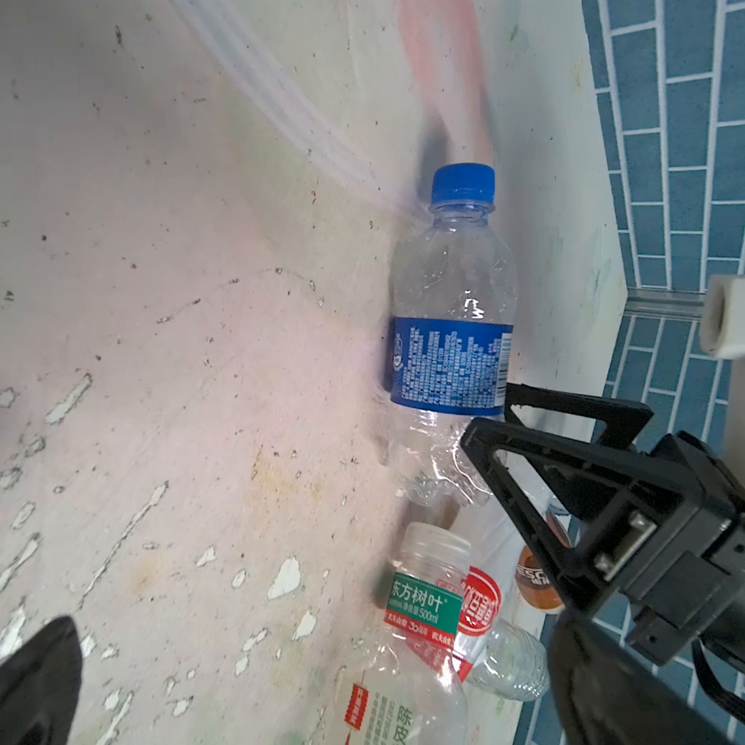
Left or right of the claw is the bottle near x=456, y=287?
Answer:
right
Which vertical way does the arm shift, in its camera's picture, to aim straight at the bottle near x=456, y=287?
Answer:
up
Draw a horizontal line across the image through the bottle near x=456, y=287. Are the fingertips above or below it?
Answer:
below
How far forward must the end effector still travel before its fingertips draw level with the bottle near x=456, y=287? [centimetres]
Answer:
15.9 cm
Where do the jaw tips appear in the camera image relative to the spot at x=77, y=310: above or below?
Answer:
below
